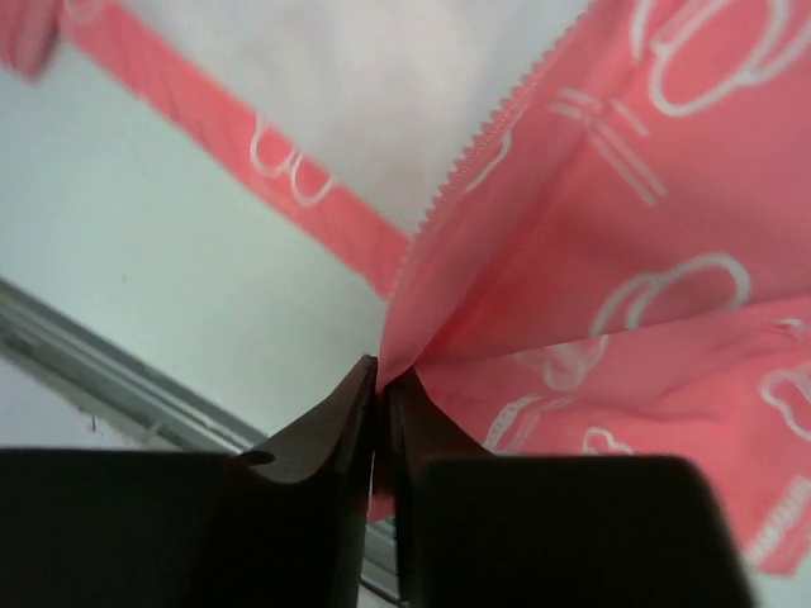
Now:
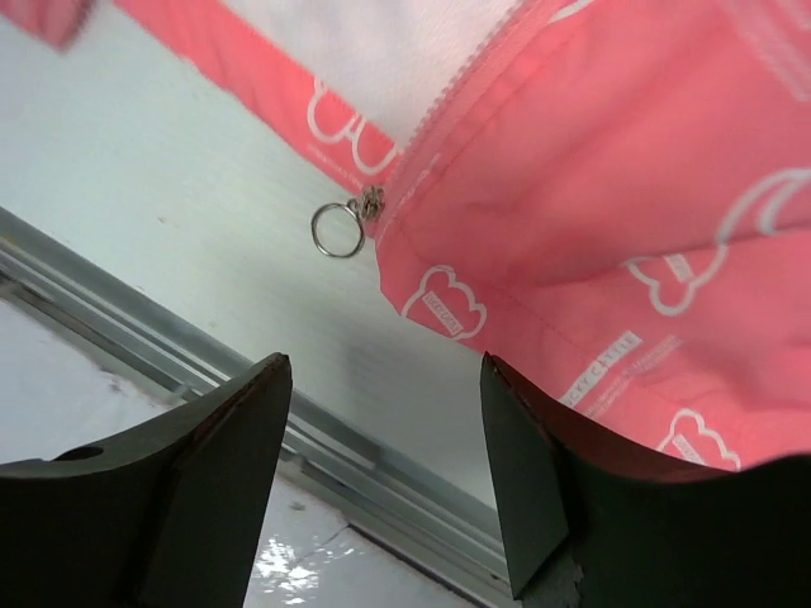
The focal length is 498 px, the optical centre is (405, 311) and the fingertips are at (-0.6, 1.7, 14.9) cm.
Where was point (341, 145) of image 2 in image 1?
[281, 178]
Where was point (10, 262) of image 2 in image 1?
[1, 313]
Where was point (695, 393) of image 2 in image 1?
[598, 413]
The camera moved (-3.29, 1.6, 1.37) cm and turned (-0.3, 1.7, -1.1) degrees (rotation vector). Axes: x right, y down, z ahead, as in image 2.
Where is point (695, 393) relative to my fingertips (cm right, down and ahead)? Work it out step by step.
Match in image 1: (598, 413)
Lens distortion: small
Without the rotation = (598, 413) rotated by (0.3, -1.7, 1.1) degrees = (579, 413)
Parallax in x = 579 - 695 = -116 px
Pixels from centre = 579 - 405 = 174 px
Depth = (focal length * move right - pixels from centre * move ahead) / parallax = (498 * (-3.29) - 174 * 1.37) / (-116) = (-1638.42 - 238.38) / (-116) = -1876.8 / (-116) = 16.2 cm
Right of the camera = (x - centre x) * depth / focal length = (695 - 405) * 16.2 / 498 = 9.4 cm
Down from the camera = (y - centre y) * depth / focal length = (393 - 311) * 16.2 / 498 = 2.7 cm
From the fingertips = (right, down, depth) - fingertips = (9.4, 2.7, 16.2) - (-0.6, 1.7, 14.9) = (10.0, 1.0, 1.3) cm
Between the fingers? no
